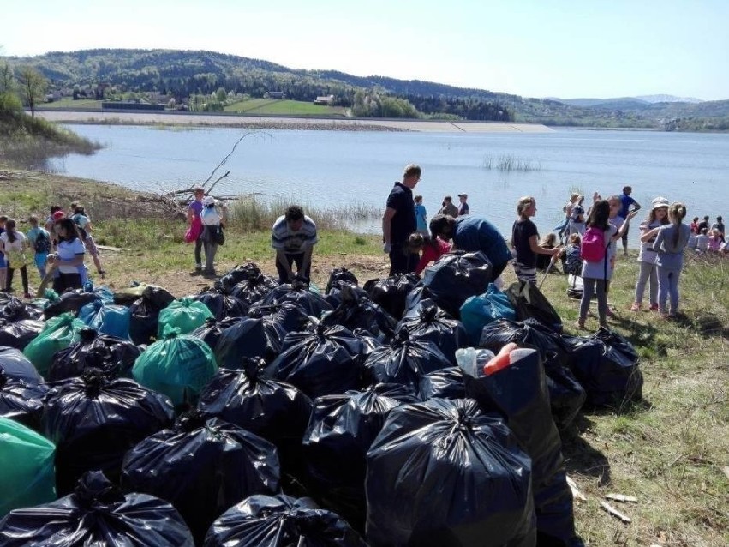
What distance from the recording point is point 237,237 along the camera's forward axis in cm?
1387

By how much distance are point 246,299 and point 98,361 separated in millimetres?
2146

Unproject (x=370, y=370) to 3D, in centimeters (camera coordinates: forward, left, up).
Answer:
(385, -4, -58)

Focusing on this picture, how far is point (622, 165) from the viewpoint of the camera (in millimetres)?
44113

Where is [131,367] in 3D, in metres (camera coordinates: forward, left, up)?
(4.20, 1.53, -0.62)

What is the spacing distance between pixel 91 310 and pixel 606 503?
4176mm

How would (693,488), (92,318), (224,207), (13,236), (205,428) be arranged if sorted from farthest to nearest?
1. (224,207)
2. (13,236)
3. (92,318)
4. (693,488)
5. (205,428)

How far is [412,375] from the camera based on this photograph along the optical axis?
3803 mm

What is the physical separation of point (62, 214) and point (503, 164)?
110 ft

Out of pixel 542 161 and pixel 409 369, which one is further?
pixel 542 161

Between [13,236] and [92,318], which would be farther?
[13,236]

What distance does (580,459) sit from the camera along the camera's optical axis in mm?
4015

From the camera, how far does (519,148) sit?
2375 inches

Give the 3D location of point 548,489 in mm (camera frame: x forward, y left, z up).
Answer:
(3101, -893, -1048)

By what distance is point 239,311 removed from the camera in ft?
18.9

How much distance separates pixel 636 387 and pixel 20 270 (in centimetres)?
871

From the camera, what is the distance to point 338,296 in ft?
19.3

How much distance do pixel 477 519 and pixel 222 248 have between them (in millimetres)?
10638

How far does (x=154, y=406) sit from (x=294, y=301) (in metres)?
2.29

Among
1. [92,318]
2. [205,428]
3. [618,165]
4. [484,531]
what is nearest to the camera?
[484,531]

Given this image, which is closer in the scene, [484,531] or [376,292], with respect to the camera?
[484,531]

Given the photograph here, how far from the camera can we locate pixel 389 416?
2.80m

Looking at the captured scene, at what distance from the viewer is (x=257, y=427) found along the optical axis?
325 centimetres
